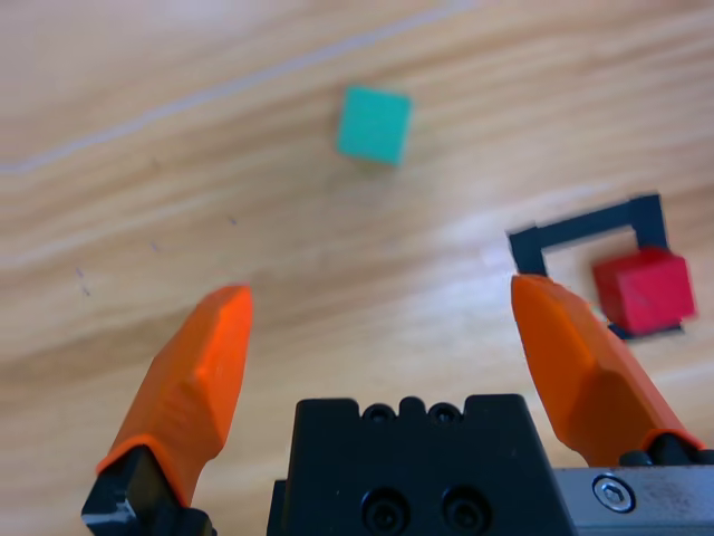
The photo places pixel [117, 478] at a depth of 72 mm.
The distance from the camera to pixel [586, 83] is 285 mm.
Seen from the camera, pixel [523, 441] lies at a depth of 72 mm.
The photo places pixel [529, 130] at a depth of 295 mm.
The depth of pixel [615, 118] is 288 mm.
